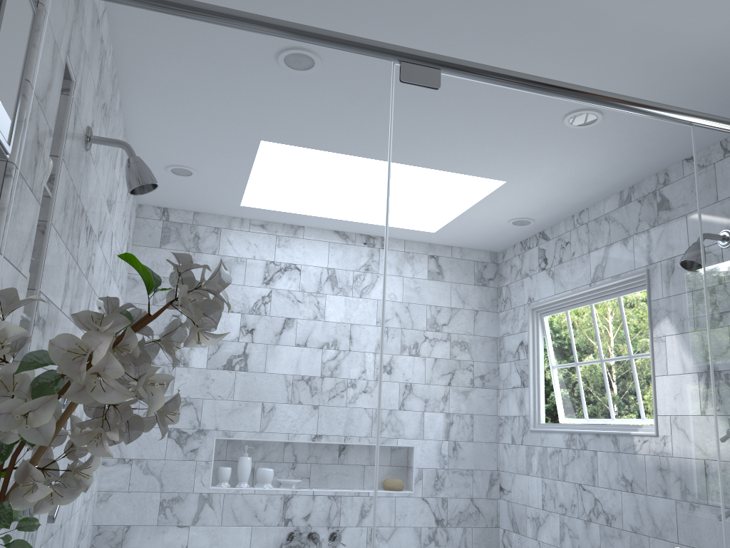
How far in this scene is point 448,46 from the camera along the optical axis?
195cm

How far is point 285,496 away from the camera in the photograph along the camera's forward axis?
16.5 feet

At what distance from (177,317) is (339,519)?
238 cm

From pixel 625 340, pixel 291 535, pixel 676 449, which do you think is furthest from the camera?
pixel 625 340

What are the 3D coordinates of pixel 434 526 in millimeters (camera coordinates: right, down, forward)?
(544, 1977, 4947)

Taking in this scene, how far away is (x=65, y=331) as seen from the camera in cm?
451

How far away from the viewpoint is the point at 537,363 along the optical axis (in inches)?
220

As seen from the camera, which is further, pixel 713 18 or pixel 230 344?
pixel 230 344

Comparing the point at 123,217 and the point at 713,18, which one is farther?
the point at 123,217

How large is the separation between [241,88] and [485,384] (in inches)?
137

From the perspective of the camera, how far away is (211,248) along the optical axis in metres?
6.30

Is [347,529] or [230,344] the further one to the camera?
[230,344]

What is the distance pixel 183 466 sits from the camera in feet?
16.9

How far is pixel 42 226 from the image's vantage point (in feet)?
15.0

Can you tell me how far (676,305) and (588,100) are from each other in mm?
3969

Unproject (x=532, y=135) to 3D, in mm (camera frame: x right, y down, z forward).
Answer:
(1504, -1247, 5686)

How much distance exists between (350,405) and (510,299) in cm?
190

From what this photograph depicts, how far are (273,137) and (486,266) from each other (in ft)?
8.16

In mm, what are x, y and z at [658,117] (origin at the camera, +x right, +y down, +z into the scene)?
(756, -404, 1630)

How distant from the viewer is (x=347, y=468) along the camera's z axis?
5281mm

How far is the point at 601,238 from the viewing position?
18.8ft

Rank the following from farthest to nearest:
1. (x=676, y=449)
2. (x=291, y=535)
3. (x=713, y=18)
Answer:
(x=291, y=535)
(x=676, y=449)
(x=713, y=18)

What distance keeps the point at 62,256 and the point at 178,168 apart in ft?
5.77
